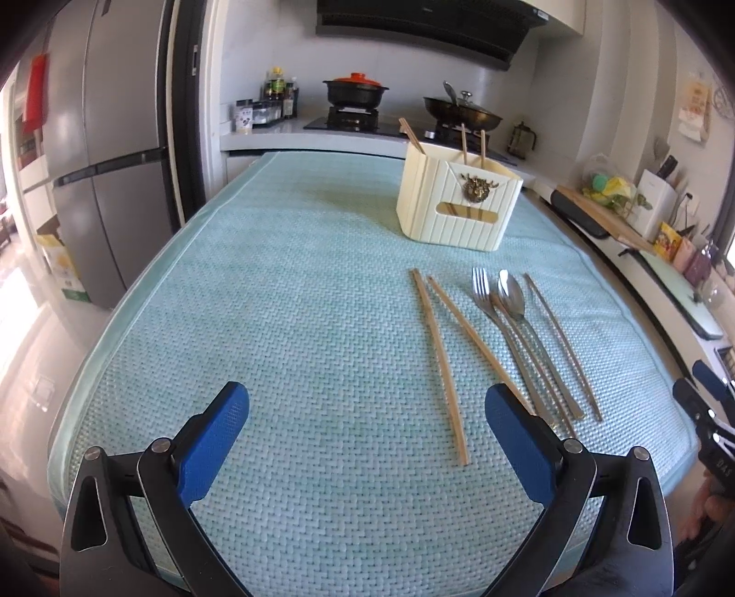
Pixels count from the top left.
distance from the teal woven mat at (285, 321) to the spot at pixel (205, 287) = 10.8 cm
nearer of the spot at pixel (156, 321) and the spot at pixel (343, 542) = The spot at pixel (343, 542)
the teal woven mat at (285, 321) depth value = 25.7 cm
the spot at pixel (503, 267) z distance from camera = 38.2 cm
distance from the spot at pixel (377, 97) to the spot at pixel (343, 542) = 116.3 cm
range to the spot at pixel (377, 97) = 84.9 cm
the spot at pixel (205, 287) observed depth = 27.6 cm
